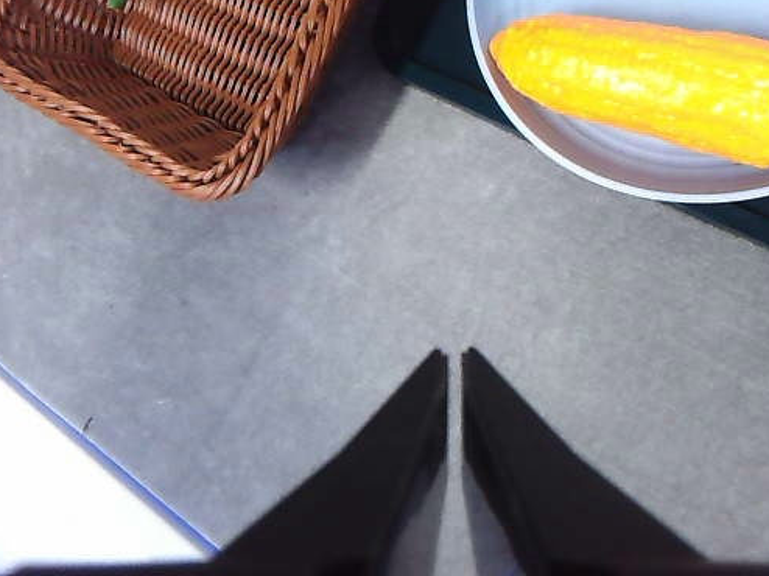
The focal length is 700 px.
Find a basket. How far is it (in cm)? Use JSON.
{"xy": [192, 81], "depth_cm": 38.5}
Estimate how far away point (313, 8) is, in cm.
30.3
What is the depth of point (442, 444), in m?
0.103
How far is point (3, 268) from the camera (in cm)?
41.8
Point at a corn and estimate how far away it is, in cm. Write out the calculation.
Position in the image: (738, 97)
Endpoints: (651, 135), (678, 28)
Apparent span = sqrt((678 - 651)^2 + (135 - 28)^2) = 110 px
Physical span ≈ 4.2 cm
Depth = focal length * physical span / apparent span = 700 * 4.2 / 110 = 26.7 cm
